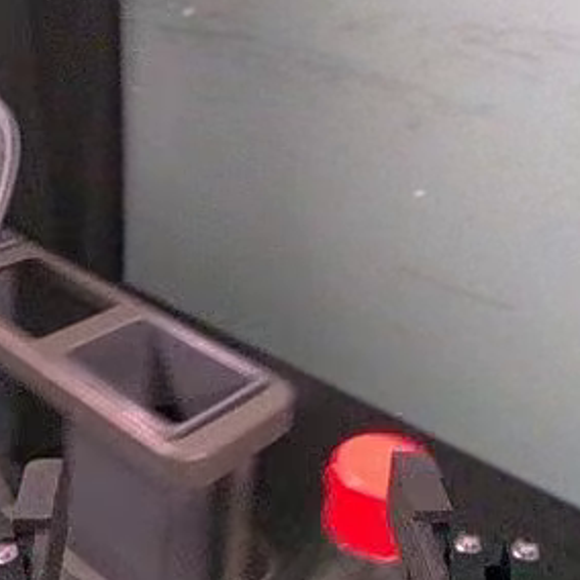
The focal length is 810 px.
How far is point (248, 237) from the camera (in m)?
0.985
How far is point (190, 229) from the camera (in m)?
1.048
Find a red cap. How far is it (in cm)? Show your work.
Pixel: (362, 493)
Opposite edges: (349, 552), (388, 433)
Apparent span = sqrt((388 - 349)**2 + (552 - 433)**2) = 125 px
Real span ~ 3.6 cm
Distance from the camera = focal length * real span / apparent span = 810 * 3.6 / 125 = 23.3 cm
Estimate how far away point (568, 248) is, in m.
0.725
